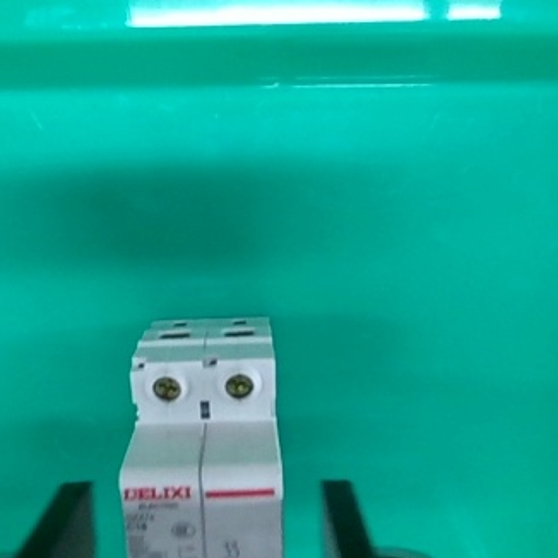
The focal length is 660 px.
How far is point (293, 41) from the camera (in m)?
0.161
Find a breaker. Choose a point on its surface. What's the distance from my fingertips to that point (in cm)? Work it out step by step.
Where the fingertips would meet: pixel (205, 512), depth ~ 16.4 cm
Breaker: pixel (201, 509), depth ~ 14.5 cm
Ahead = object depth - fingertip depth = 14.5 - 16.4 = -1.9 cm
Right of the fingertips ~ 0.0 cm
Down from the fingertips ~ -0.7 cm
Distance = sqrt(ahead**2 + right**2 + down**2) = sqrt((-1.9)**2 + 0.0**2 + (-0.7)**2) = 2.0 cm
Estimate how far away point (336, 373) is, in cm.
20.6
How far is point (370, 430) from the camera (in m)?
0.210
